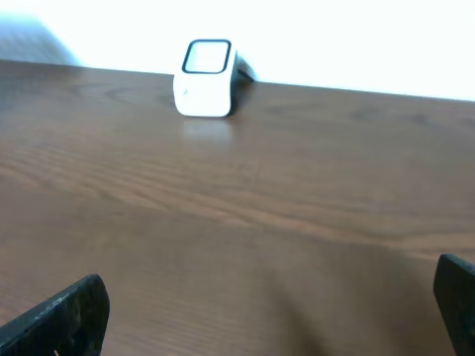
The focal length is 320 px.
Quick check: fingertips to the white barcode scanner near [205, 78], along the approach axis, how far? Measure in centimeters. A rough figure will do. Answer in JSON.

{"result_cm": 41}

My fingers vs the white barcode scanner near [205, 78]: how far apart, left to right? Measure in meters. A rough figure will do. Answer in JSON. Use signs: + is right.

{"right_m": -0.08}

